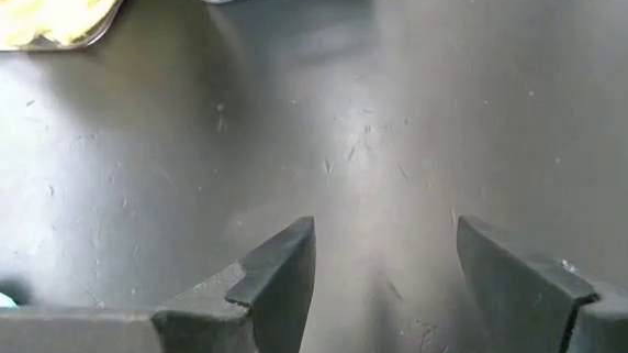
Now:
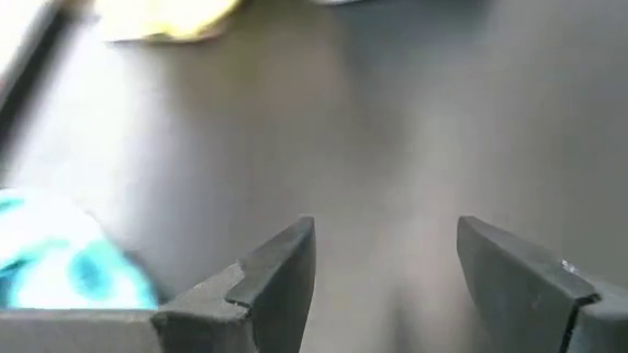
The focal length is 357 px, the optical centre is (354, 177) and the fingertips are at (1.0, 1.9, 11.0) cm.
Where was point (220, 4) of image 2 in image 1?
[99, 8]
